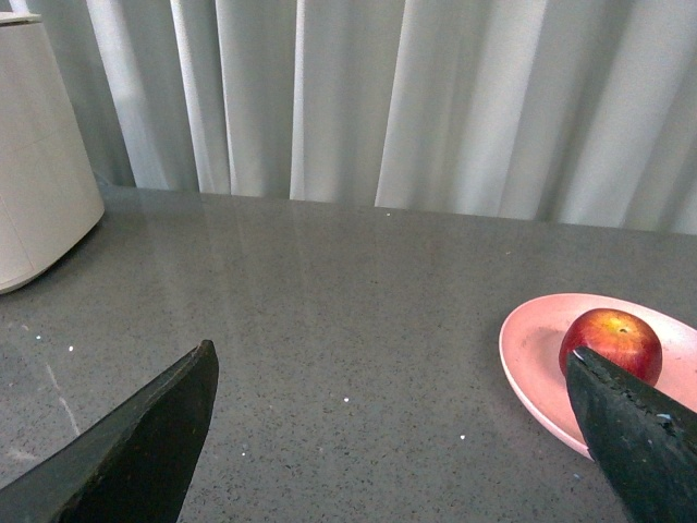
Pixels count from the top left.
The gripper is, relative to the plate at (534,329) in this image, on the left.
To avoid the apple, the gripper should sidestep left.
